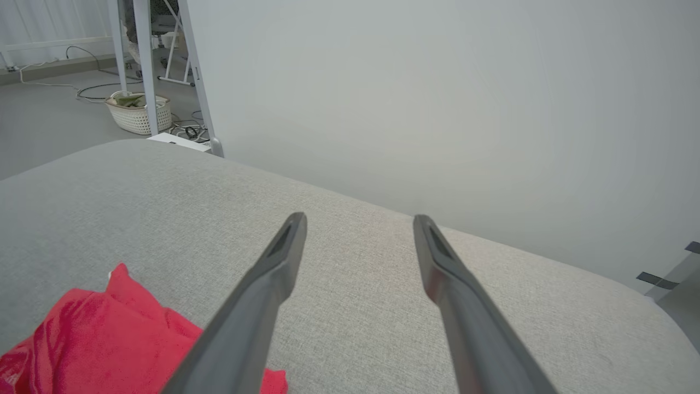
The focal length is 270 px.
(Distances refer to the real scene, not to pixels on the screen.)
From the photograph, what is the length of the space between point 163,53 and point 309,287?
2.732m

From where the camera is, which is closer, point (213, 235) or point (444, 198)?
point (213, 235)

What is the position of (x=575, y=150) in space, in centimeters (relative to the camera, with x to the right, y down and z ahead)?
(38.8, -7.9, 44.8)

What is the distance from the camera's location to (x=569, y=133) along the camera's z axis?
1.447ft

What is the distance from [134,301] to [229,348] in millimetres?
270

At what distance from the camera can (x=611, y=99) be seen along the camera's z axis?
1.287 ft

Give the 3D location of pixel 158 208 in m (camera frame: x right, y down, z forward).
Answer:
(-0.284, 0.018, 0.393)

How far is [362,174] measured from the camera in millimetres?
683

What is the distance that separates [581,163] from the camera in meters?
0.454

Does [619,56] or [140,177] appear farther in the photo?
[140,177]

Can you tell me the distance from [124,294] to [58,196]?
0.298 metres

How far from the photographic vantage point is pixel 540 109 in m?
0.444

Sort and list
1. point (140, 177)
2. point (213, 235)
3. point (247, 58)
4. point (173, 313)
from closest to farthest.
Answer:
point (173, 313) → point (213, 235) → point (140, 177) → point (247, 58)

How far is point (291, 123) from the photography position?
2.337 feet

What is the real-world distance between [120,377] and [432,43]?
595 millimetres

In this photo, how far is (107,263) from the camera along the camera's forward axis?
0.308m

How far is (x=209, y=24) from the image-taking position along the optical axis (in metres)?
0.674

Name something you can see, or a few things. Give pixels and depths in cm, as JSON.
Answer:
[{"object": "garment", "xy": [93, 333], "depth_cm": 22.2}, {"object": "laundry basket", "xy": [136, 111], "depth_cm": 135.7}]
